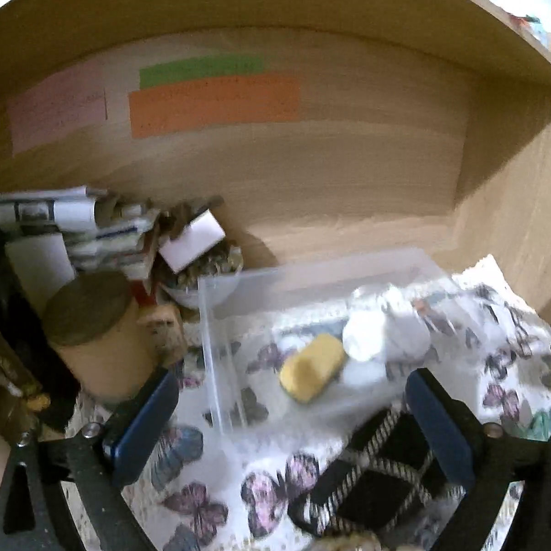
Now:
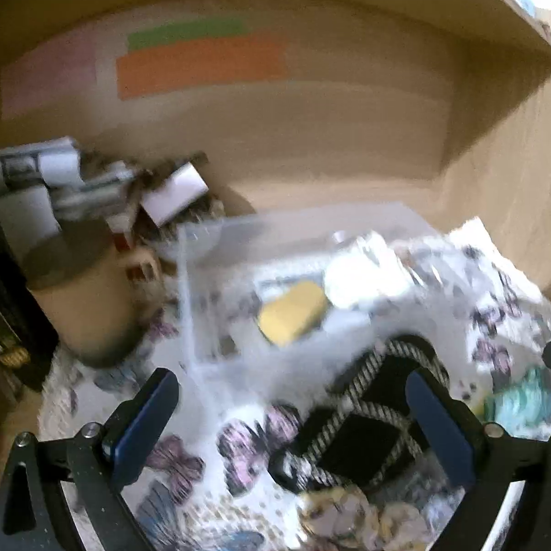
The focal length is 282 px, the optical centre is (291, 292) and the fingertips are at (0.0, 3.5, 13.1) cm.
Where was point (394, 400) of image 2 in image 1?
[408, 457]
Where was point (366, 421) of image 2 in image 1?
[381, 476]
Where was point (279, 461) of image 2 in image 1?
[299, 508]
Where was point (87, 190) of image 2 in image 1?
[103, 238]
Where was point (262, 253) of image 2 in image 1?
[280, 301]
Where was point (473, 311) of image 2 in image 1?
[486, 356]
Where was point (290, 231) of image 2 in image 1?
[309, 281]
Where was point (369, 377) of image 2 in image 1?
[385, 434]
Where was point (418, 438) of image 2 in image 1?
[428, 486]
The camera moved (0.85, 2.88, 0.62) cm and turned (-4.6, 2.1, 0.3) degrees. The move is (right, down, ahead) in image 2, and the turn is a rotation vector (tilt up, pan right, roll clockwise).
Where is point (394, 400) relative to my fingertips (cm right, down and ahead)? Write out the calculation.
In image 1: (408, 457)
Lens distortion: too large to triangulate
Estimated depth ≈ 15.3 cm
Right of the camera ≈ 6.2 cm
Down from the camera ≈ 6.6 cm
From the fingertips = (right, down, depth) − fingertips = (6.2, 6.6, 15.3) − (0.0, 3.5, 13.1) = (6.2, 3.1, 2.2) cm
Would the fingertips close on that exact spot? no
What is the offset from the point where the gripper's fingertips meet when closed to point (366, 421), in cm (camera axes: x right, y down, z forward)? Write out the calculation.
In image 1: (381, 476)
Lens distortion: too large to triangulate
Estimated depth ≈ 14.8 cm
Right of the camera ≈ 4.4 cm
Down from the camera ≈ 7.5 cm
From the fingertips = (right, down, depth) − fingertips = (4.4, 7.5, 14.8) − (0.0, 3.5, 13.1) = (4.4, 4.0, 1.7) cm
Would the fingertips close on that exact spot? no
